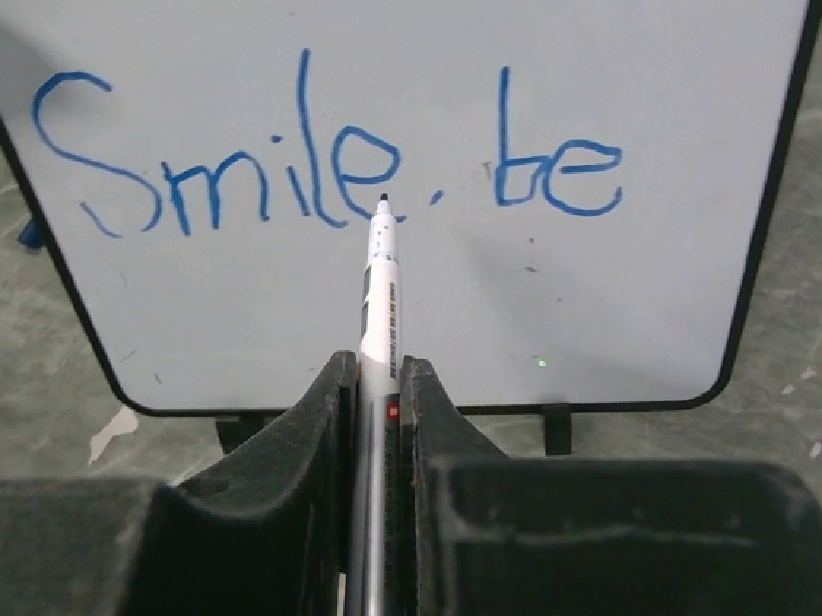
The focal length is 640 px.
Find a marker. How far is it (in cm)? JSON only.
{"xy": [371, 584], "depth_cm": 9.9}
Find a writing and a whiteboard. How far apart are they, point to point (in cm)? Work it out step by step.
Writing: at (583, 156), depth: about 23.7 cm
Whiteboard: at (543, 88), depth: about 22.4 cm
Offset across the image: about 2.8 cm
Depth offset = 23.7 - 22.4 = 1.3 cm
Total distance = sqrt(offset across the image^2 + depth offset^2) = sqrt(2.8^2 + 1.3^2) = 3.1 cm
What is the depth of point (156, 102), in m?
0.238
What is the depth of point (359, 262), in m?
0.273
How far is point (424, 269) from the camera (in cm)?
27.1
